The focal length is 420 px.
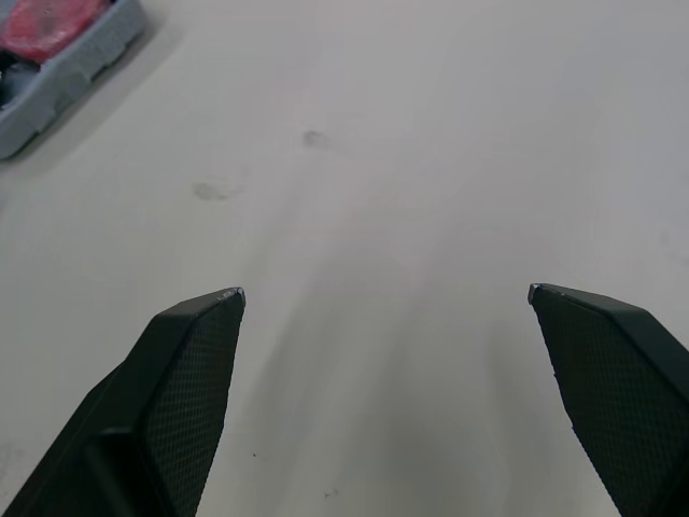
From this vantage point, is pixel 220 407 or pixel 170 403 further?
pixel 220 407

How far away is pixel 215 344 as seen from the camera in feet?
0.27

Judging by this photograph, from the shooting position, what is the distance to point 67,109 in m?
0.23

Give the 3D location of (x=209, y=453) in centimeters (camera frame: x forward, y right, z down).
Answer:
(7.6, -2.5, 3.5)

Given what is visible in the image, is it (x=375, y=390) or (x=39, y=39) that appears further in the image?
(x=39, y=39)

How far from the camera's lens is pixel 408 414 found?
0.13 metres

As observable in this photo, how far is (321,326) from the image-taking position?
0.504ft

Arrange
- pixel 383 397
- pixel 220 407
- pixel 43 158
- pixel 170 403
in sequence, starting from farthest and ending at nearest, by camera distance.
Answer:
pixel 43 158 → pixel 383 397 → pixel 220 407 → pixel 170 403

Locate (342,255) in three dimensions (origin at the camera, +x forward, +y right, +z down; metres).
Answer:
(0.167, -0.002, -0.002)

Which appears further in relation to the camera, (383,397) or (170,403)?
(383,397)

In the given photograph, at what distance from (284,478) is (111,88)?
0.23 m

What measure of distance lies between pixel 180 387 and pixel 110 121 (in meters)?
0.21

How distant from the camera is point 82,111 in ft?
0.77

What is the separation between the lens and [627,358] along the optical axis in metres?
0.07

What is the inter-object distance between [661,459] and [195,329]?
7.5 centimetres

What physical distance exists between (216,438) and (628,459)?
0.235 ft

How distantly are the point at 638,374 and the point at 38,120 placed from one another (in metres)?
0.28

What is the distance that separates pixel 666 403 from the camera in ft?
0.20

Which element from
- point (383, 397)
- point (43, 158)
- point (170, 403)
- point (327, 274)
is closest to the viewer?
point (170, 403)

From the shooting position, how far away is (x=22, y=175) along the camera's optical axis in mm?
218

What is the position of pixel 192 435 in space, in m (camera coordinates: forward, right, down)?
(0.069, -0.025, 0.029)

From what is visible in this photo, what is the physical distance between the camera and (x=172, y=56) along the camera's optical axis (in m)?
0.24

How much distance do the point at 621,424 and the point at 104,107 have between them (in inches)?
10.60
